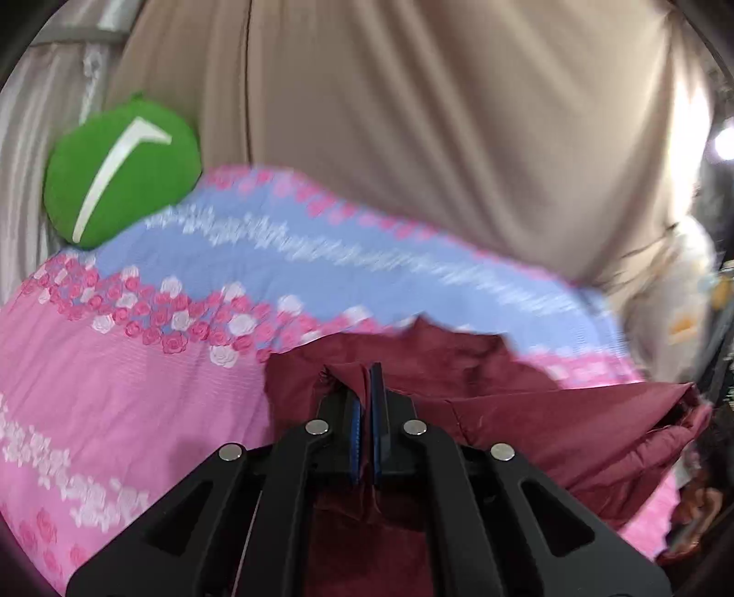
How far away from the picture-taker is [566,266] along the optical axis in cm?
65.4

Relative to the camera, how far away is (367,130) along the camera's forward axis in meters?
0.45

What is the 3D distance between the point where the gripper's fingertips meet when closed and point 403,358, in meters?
0.22

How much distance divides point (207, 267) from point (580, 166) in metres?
0.77

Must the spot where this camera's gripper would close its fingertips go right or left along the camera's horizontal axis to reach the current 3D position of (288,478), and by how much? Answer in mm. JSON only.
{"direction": "left", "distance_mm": 18}

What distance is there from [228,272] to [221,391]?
0.20m

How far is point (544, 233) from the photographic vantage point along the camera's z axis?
0.58m

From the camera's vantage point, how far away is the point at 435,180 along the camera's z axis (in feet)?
1.69

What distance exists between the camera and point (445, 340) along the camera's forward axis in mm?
384

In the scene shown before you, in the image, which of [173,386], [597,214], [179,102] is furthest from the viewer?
[597,214]

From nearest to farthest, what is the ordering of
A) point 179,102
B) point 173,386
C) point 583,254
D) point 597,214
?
point 173,386 < point 179,102 < point 597,214 < point 583,254

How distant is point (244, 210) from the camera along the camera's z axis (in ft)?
1.49

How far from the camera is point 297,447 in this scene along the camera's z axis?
67 mm

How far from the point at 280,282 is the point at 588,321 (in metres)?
0.75

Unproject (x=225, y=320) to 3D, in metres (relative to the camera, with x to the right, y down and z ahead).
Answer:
(-0.181, 0.025, 0.334)

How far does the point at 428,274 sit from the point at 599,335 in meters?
0.53

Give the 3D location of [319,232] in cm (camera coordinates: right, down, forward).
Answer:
(-8.6, -13.0, 51.5)

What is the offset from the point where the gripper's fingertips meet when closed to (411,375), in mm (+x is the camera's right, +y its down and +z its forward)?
(55, 52, 190)

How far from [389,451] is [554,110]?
621 millimetres

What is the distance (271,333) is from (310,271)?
0.480ft

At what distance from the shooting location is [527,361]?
0.44 metres

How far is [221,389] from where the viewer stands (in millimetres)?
259

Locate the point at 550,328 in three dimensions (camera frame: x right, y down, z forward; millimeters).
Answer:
(426, 61, 542)

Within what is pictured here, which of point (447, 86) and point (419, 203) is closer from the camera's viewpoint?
point (447, 86)

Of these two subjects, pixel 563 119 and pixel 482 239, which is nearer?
pixel 563 119

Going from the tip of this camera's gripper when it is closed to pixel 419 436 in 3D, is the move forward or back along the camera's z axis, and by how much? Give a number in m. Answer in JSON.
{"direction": "back", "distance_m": 0.058}
